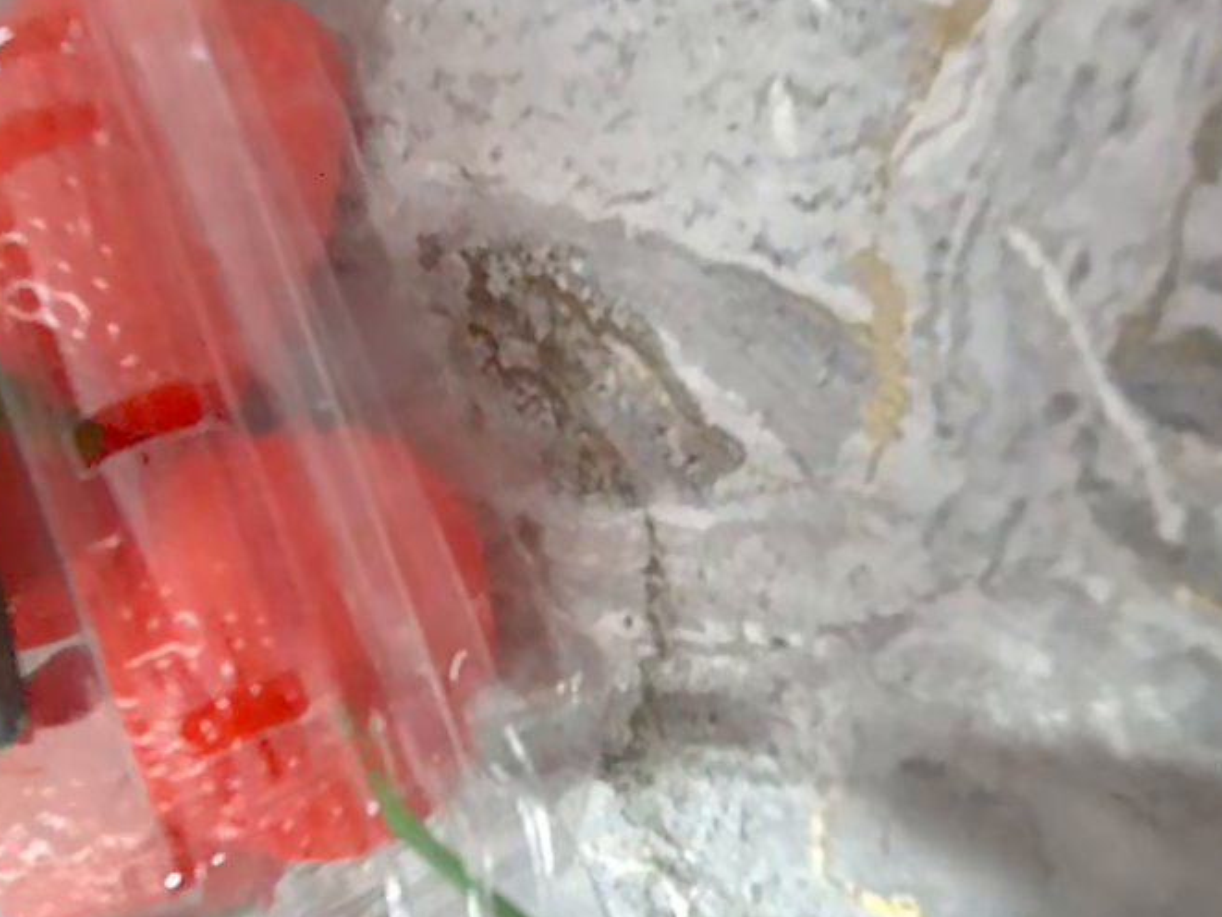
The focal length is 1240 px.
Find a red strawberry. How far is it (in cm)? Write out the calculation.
Pixel: (289, 531)
Endpoints: (286, 432), (294, 860)
Size in pixels = sqrt((294 - 286)^2 + (860 - 432)^2) = 428 px
Actual size ≈ 3.8 cm
Depth = focal length * actual size / size in pixels = 1240 * 3.8 / 428 = 11.0 cm
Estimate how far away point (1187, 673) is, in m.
0.089
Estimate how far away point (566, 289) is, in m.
0.117
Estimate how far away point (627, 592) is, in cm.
12.2
